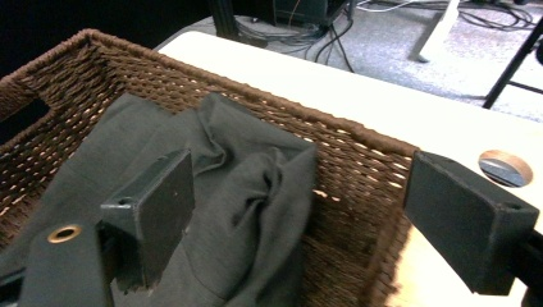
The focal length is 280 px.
Farther one, the surface at x=188, y=186 or the surface at x=250, y=191? the surface at x=250, y=191
Please determine how far apart the surface at x=35, y=159 and the surface at x=437, y=183 are. 39.2 centimetres
Report the depth value at the surface at x=159, y=173. 7.7 centimetres
the depth at the surface at x=35, y=159? 31.3 centimetres
